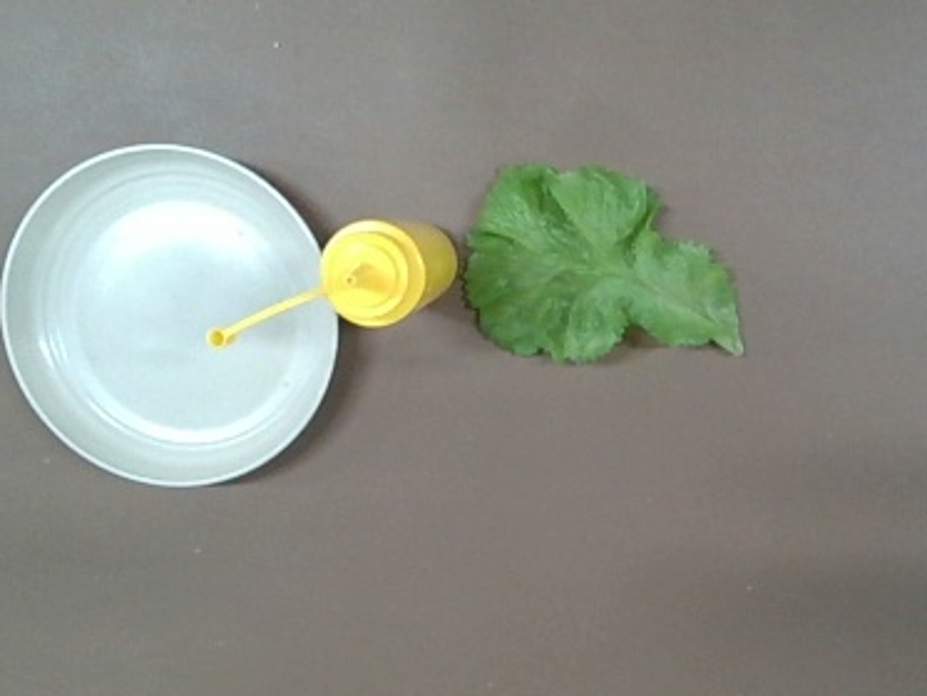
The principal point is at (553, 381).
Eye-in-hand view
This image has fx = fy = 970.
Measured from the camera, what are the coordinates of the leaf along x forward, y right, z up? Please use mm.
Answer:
(556, 11, 66)
